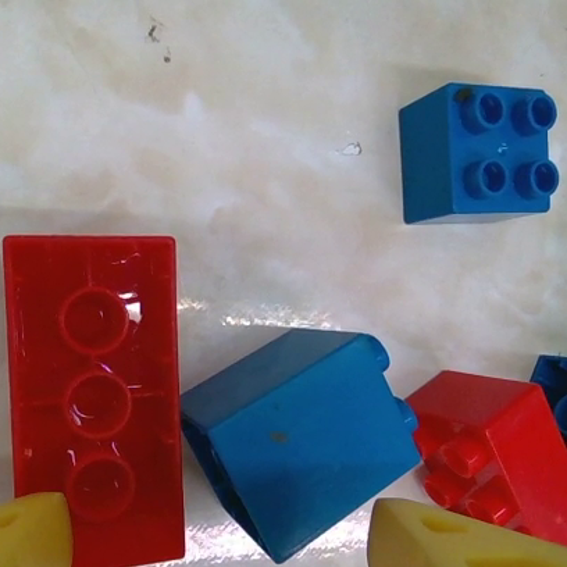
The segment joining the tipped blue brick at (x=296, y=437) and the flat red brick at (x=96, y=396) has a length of 3.9 centimetres.
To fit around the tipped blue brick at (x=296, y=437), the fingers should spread 4.7 centimetres.
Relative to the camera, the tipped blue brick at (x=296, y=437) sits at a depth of 10.7 centimetres.
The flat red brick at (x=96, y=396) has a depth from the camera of 10.4 centimetres.
